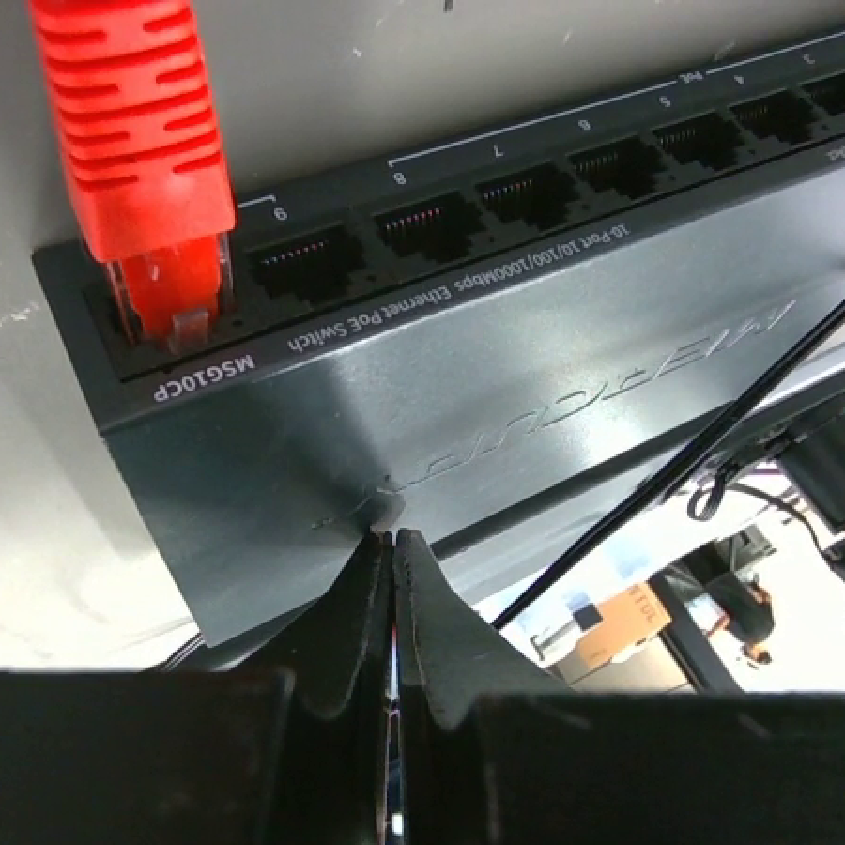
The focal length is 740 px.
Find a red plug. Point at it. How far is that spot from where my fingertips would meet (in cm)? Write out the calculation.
Where the fingertips would meet: pixel (391, 546), depth ≈ 14.9 cm
Red plug: pixel (124, 66), depth ≈ 5.4 cm
Ahead = object depth − fingertip depth = 5.4 − 14.9 = -9.5 cm
Right of the fingertips ≈ -2.0 cm
Down from the fingertips ≈ -4.8 cm
Distance = √(ahead² + right² + down²) = √((-9.5)² + (-2.0)² + (-4.8)²) = 10.8 cm
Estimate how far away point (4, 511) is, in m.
0.123
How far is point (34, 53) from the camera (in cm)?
6.4
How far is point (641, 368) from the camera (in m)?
0.140
